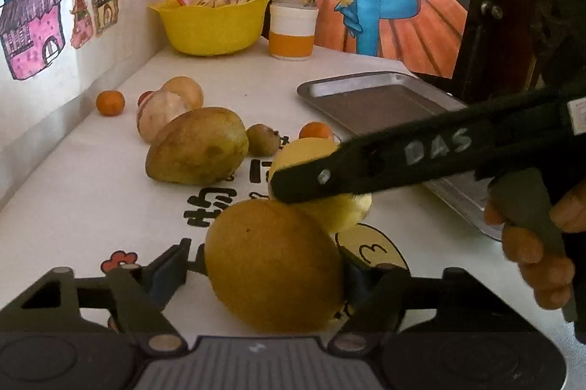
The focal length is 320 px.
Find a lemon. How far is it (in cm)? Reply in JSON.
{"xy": [339, 212], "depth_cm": 16.5}
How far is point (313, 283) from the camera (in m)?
0.110
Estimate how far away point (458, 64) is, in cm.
84.7
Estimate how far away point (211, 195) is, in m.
0.219
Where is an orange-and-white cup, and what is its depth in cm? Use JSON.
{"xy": [294, 20], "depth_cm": 47.8}
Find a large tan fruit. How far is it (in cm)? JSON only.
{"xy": [275, 270], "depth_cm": 11.0}
